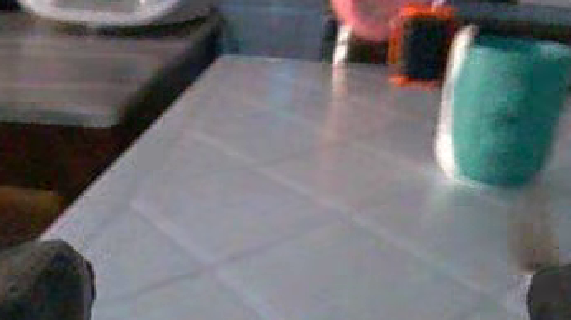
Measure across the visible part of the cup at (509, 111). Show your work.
True span ≈ 7.6 cm
Edges: (442, 98), (557, 121)
Apparent span = √((557 - 442)² + (121 - 98)²) = 117 px
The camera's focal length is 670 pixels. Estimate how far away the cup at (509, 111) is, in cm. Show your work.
Distance = focal length · true span / apparent span = 670 · 7.6 / 117 = 43.5 cm
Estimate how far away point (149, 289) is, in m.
0.31
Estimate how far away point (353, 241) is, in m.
0.37
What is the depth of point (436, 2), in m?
0.80
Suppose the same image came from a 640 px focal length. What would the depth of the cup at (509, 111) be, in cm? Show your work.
Distance = focal length · true span / apparent span = 640 · 7.6 / 117 = 41.6 cm
